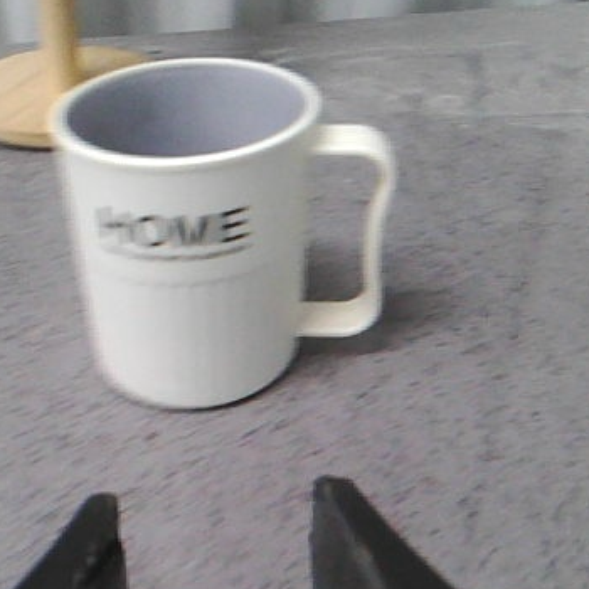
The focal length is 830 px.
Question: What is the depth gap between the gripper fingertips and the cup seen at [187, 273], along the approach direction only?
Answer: Still 14.7 cm.

